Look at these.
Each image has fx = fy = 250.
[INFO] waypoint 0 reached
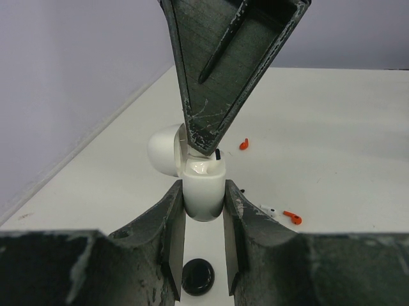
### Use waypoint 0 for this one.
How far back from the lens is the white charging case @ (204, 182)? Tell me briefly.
About 10.9 cm.

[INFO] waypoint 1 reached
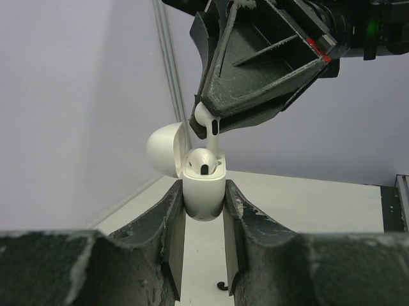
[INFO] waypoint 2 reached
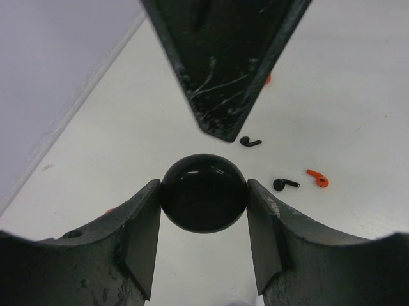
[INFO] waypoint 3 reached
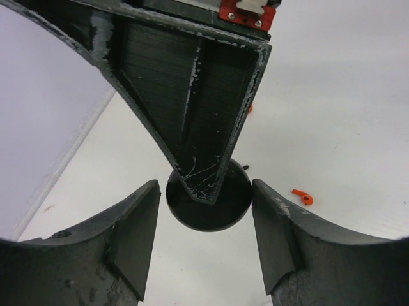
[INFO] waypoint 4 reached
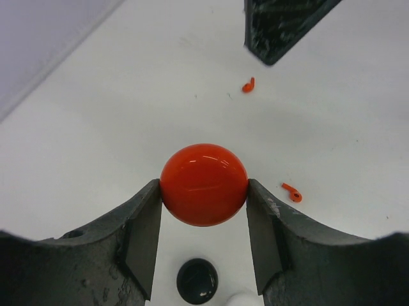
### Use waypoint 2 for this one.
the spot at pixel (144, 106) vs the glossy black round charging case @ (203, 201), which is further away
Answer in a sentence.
The spot at pixel (144, 106) is the farther one.

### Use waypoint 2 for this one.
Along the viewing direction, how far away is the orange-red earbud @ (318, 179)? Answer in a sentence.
I'd say 30.7 cm.

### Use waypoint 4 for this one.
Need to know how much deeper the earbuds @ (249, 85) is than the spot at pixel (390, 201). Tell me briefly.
Roughly 11.0 cm farther from the camera.

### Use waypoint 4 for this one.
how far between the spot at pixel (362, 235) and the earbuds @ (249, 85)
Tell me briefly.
~26.5 cm

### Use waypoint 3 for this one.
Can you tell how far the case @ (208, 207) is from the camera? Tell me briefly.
Estimated at 13.3 cm.

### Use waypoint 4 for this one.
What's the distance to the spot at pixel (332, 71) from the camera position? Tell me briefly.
Approximately 39.7 cm.

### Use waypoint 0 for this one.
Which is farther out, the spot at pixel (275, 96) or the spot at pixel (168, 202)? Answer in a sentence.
That's the spot at pixel (275, 96).

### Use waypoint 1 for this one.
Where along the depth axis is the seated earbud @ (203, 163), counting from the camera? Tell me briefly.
Approximately 11.1 cm.

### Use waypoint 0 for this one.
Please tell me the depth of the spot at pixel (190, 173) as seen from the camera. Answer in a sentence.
The spot at pixel (190, 173) sits about 11.1 cm away.

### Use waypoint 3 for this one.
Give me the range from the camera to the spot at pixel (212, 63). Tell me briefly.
9.2 cm, roughly.

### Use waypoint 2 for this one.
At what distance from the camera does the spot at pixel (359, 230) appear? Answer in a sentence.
The spot at pixel (359, 230) sits about 27.3 cm away.

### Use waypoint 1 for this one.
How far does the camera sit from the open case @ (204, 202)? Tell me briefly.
11.2 cm.

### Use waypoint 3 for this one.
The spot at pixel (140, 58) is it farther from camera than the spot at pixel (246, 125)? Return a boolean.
False

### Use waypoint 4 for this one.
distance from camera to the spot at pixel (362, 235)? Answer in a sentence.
It's roughly 28.6 cm from the lens.

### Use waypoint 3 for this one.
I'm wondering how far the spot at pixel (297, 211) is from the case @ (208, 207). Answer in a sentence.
I'd say 5.1 cm.

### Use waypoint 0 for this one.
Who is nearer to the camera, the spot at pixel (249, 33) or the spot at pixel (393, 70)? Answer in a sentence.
It looks like the spot at pixel (249, 33) is nearer.

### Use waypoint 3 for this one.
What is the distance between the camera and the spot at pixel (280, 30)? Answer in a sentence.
It's 51.8 cm away.

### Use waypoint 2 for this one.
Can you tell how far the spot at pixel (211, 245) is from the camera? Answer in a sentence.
I'd say 32.8 cm.

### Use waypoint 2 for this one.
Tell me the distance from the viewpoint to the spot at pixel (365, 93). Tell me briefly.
33.8 cm or so.

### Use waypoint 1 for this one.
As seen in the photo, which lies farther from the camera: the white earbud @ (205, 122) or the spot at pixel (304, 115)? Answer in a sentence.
My answer is the spot at pixel (304, 115).

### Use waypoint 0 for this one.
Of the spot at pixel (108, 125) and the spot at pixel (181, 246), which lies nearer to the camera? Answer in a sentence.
The spot at pixel (181, 246) is nearer the lens.

